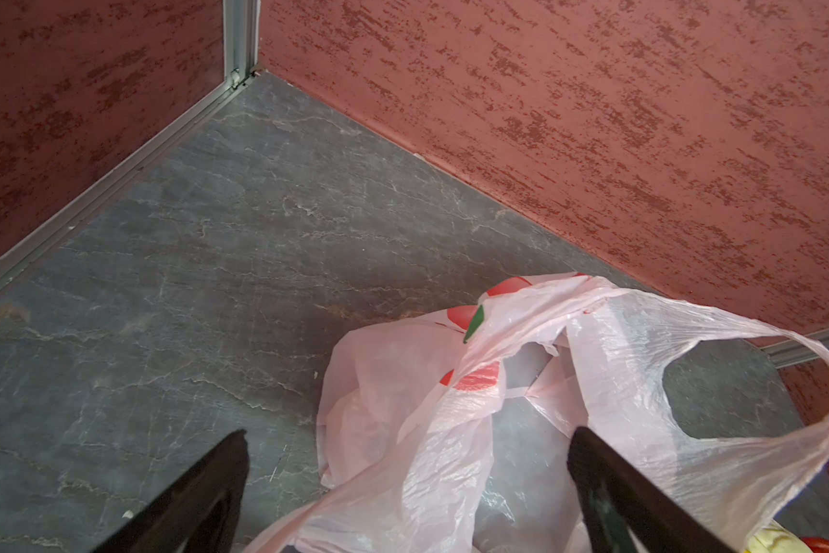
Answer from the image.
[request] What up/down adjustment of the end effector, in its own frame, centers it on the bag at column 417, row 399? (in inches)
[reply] down by 3.7 inches
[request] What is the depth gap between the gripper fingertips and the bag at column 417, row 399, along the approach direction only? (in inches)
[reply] 4.0 inches
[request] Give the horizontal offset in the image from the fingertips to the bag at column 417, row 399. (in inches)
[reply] right by 0.3 inches
